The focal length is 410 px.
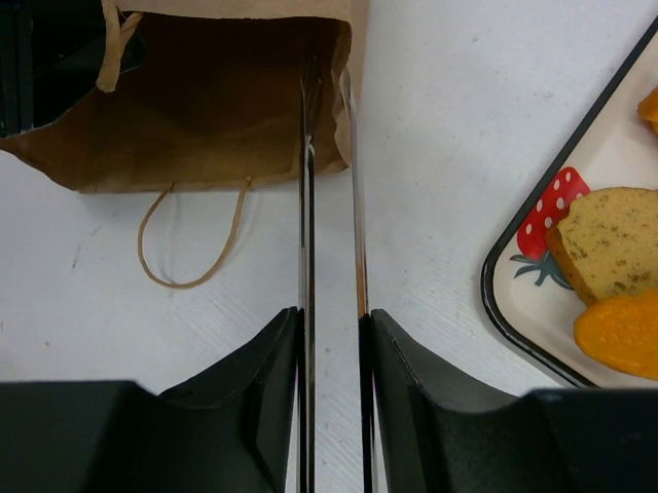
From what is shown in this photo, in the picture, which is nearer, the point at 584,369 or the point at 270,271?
the point at 584,369

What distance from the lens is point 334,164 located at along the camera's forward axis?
12.33 inches

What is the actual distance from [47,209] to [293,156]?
23.2 cm

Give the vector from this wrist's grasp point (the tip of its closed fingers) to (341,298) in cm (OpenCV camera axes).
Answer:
(0.5, 1.6, 15.1)

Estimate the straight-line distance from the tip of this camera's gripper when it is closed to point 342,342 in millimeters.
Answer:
151

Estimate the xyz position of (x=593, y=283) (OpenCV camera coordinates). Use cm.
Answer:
(16.0, 1.9, 24.9)

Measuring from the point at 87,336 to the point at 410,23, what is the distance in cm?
37.4

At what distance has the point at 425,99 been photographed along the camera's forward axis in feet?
1.058

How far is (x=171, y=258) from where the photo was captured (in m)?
0.329

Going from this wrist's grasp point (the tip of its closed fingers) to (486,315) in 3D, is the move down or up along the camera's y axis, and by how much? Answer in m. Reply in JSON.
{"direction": "down", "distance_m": 0.026}

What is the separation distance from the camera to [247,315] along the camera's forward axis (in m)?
0.309

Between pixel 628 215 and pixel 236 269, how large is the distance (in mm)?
275

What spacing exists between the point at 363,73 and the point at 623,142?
0.665 feet

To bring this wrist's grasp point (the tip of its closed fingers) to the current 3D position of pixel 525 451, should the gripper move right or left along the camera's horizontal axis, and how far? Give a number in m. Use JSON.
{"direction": "right", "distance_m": 0.020}

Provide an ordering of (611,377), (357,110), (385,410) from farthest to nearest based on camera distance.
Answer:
(357,110) > (611,377) > (385,410)

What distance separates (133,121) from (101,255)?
119 millimetres

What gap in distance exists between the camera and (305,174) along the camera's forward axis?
0.323 m

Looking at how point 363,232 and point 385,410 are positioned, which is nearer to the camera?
point 385,410

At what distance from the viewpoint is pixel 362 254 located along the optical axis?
0.985ft

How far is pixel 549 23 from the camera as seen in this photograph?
319 millimetres

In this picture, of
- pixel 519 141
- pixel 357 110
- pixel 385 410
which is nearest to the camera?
pixel 385 410

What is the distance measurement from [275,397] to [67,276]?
1.094 ft

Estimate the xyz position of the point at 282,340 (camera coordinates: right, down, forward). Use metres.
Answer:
(-0.015, 0.024, 0.110)

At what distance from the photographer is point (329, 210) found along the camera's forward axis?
316 mm

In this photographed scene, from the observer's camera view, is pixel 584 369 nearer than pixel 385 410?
No

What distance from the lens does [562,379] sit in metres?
0.265

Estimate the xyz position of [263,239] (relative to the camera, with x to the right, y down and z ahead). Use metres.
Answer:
(-0.058, -0.010, 0.320)
